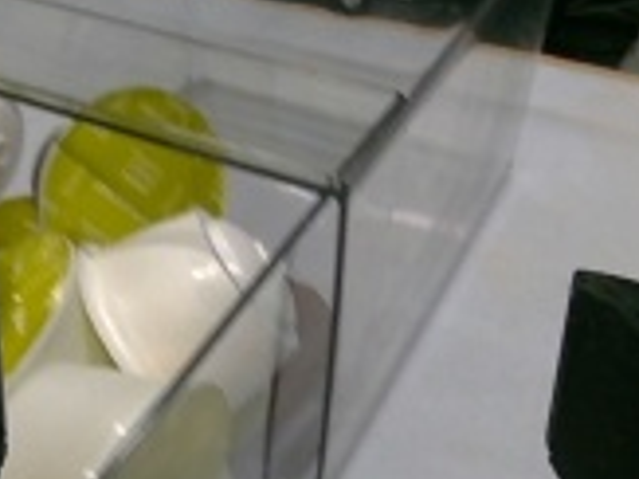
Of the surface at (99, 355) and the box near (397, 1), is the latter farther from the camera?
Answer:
Yes
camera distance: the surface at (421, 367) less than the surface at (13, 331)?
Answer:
No
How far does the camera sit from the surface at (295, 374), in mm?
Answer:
Approximately 191 mm
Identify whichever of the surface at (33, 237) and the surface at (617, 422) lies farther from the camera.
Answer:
The surface at (33, 237)
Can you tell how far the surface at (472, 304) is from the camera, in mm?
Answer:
Approximately 303 mm
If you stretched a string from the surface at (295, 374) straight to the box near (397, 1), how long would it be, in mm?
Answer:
Approximately 195 mm
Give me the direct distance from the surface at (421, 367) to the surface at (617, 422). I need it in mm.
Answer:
Approximately 189 mm
